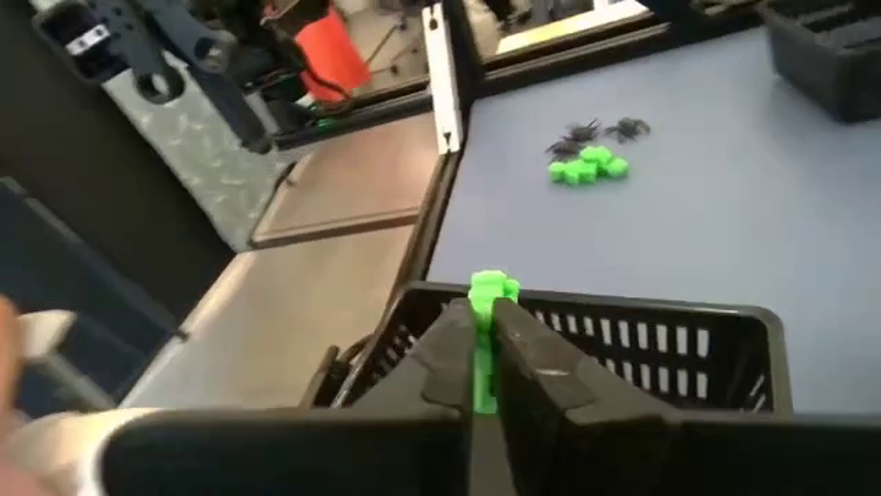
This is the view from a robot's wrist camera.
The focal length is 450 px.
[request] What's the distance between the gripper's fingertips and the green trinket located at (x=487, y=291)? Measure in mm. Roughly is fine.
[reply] 8 mm
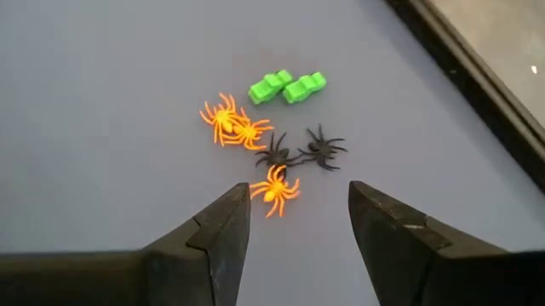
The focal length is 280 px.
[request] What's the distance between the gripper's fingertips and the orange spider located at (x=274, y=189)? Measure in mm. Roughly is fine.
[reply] 81 mm
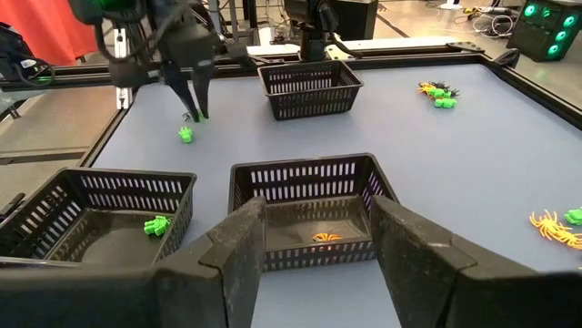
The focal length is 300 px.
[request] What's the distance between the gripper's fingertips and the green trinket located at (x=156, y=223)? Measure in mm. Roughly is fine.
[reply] 253 mm
